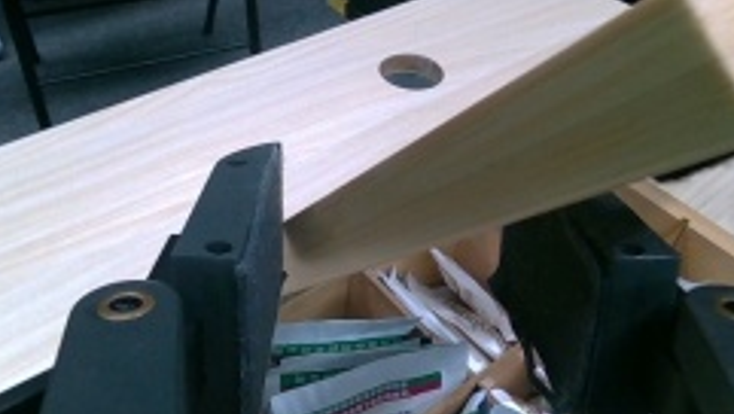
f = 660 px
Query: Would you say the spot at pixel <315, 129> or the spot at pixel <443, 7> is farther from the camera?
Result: spot at pixel <443, 7>
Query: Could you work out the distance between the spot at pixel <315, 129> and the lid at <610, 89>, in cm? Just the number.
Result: 40.3
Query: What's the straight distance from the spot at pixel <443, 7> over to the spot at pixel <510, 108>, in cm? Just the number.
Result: 55.1
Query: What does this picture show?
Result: Two dark gripper jaws are above a wooden box with dividers holding flat packets, next to a pale wood-grain tabletop with a round hole in it.
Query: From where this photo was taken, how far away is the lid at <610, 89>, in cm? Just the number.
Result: 5.3
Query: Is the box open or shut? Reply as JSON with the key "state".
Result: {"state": "open"}
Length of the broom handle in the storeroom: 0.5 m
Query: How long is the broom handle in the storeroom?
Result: The broom handle in the storeroom is 0.5 m long.
